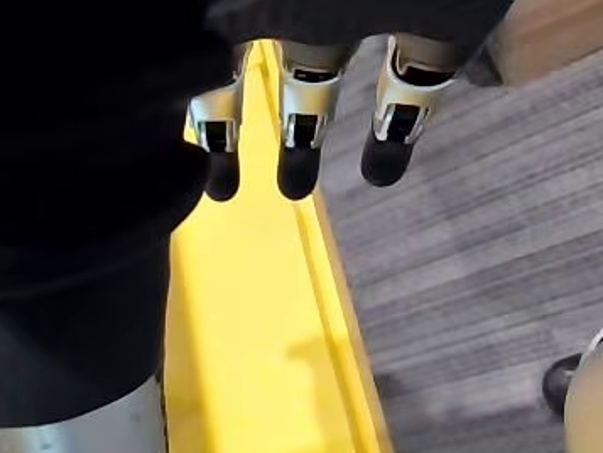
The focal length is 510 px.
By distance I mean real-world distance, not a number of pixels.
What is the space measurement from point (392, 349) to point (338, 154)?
0.910ft

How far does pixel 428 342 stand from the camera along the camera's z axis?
24.29 inches

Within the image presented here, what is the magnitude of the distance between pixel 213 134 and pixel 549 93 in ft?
1.989

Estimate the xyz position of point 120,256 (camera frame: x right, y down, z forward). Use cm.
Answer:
(-1.9, 0.3, 5.2)

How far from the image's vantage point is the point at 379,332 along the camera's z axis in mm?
641

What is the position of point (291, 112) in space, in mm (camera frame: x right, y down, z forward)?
(-4, -37, 180)

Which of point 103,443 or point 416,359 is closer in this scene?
point 103,443

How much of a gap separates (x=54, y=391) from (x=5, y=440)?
0.44 inches

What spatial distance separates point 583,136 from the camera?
637 millimetres

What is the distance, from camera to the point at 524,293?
0.601 metres

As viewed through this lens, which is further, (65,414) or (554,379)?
(554,379)

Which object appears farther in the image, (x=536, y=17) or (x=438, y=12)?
(x=536, y=17)

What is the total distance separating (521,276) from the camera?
1.997ft

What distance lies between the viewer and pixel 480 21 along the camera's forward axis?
0.101 metres

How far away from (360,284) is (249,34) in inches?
23.99

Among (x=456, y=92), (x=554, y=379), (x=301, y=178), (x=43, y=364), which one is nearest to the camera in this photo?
(x=43, y=364)

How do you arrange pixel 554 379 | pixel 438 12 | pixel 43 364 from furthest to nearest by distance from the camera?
pixel 554 379, pixel 438 12, pixel 43 364

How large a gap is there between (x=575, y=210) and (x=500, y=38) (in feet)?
0.650

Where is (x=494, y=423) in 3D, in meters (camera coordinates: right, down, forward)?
(0.205, 0.212, 0.565)

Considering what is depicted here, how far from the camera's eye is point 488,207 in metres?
0.648

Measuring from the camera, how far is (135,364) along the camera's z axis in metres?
0.058

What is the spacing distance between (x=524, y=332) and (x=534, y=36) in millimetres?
310

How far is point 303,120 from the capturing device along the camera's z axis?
18.3 cm
